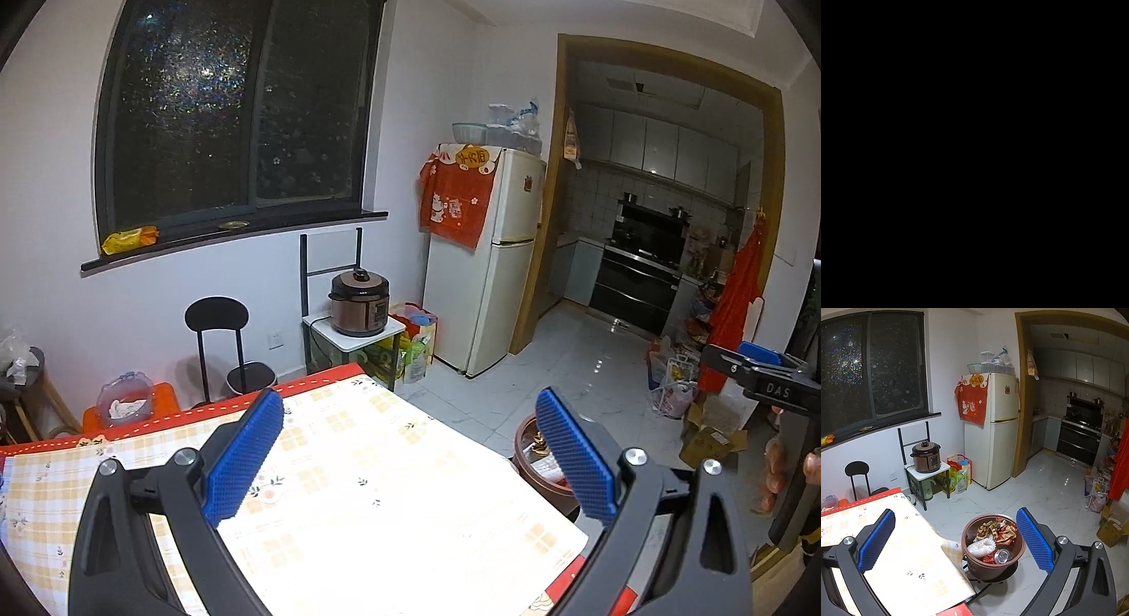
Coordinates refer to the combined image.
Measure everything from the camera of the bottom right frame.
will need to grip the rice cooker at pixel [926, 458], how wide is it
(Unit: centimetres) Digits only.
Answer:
27.6
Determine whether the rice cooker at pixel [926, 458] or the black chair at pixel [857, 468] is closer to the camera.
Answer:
black chair
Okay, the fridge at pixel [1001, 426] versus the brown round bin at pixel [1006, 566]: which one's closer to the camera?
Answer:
brown round bin
